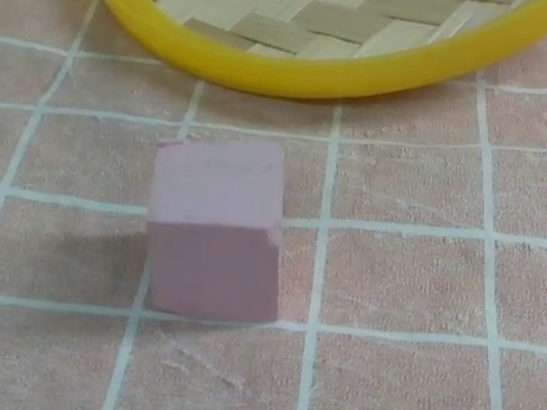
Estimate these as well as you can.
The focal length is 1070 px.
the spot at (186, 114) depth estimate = 0.36 m
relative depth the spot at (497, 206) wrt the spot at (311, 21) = -0.06 m
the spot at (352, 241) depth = 0.31 m
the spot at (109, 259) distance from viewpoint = 0.31 m
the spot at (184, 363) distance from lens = 0.28 m
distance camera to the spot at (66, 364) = 0.28 m
